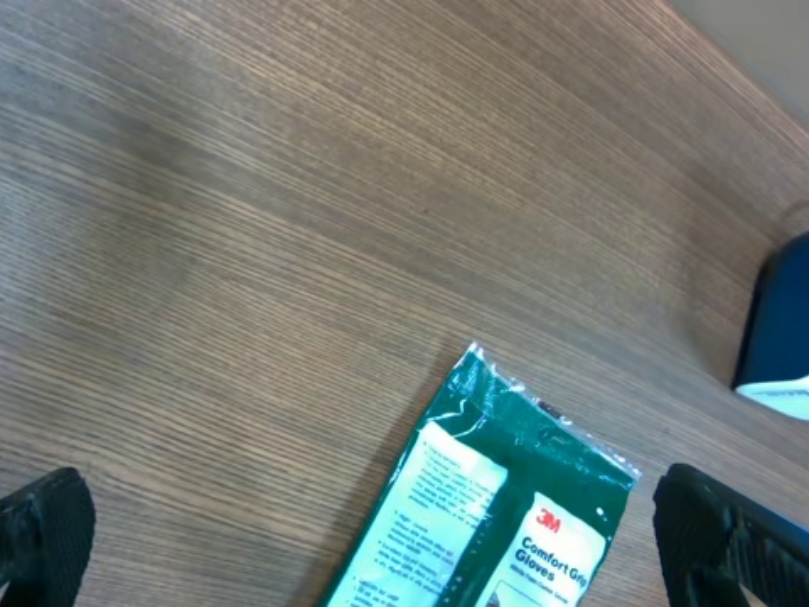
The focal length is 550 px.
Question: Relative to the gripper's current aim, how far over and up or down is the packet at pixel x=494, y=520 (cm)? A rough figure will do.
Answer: 6 cm right, 15 cm down.

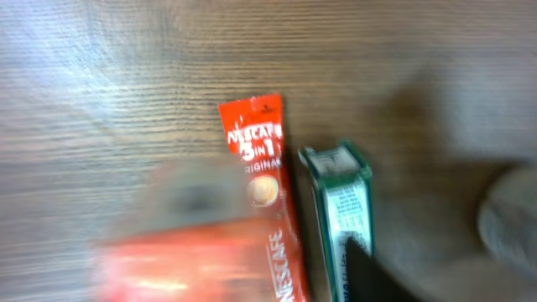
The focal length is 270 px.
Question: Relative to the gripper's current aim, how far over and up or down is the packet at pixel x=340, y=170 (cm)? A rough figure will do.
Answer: 4 cm right, 0 cm up.

